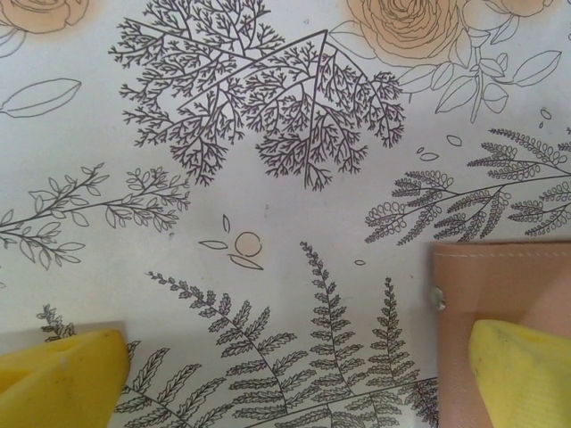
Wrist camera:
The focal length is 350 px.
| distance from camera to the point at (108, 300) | 3.7 inches |
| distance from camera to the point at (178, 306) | 3.8 inches |
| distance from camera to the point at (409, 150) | 4.2 inches |
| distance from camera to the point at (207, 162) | 3.9 inches |
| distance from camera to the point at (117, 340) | 3.6 inches |
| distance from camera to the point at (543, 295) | 4.2 inches |
